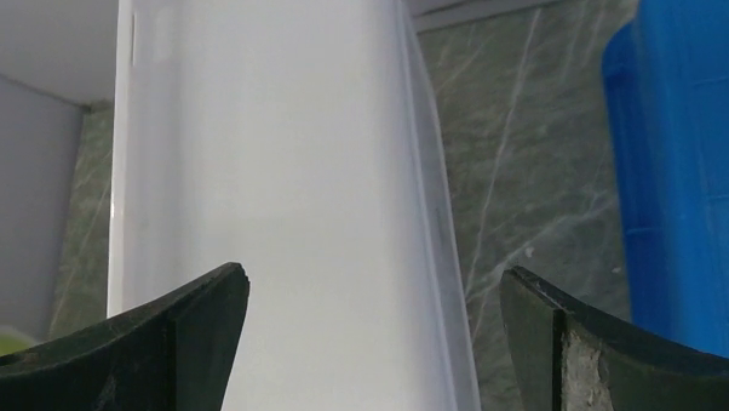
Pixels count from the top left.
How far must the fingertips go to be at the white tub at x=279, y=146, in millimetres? Right now, the white tub at x=279, y=146 is 124 mm from the gripper tips.
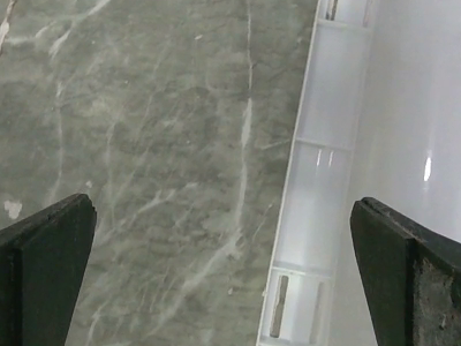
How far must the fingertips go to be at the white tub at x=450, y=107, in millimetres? Right now, the white tub at x=450, y=107 is 205 mm from the gripper tips.
